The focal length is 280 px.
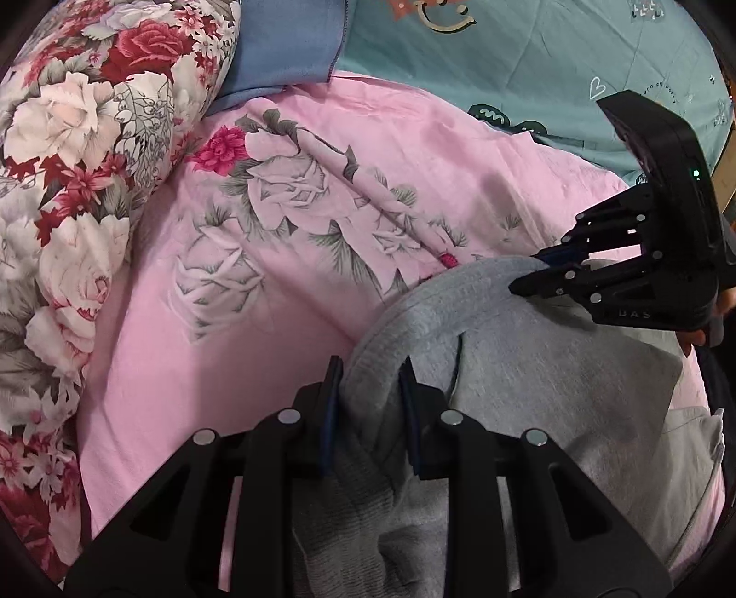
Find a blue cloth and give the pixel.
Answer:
[285,46]

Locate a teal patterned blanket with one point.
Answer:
(529, 69)

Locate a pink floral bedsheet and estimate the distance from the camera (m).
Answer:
(258,331), 0.132 m

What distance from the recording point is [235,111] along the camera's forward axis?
0.22 metres

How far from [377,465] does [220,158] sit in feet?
0.74

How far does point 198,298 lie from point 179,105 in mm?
136

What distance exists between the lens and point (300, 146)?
0.664 feet

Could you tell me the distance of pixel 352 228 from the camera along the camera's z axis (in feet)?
0.58

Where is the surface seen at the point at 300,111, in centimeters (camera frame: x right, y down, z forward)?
(-6.6, -17.4, 22.8)

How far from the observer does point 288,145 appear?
7.97 inches

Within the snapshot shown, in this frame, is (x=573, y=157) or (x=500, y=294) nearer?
(x=500, y=294)

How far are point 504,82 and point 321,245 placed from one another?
1.282 feet

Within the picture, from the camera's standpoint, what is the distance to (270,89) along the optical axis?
0.22 meters

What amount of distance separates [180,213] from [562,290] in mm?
251

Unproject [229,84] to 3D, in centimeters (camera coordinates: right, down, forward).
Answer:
(-14.4, -21.5, 20.8)

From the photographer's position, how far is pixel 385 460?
0.10 meters

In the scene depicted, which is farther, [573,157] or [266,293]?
[573,157]

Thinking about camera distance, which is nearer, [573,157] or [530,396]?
[530,396]

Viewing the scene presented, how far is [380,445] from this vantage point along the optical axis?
9.7 centimetres

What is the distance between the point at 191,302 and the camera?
12.8cm
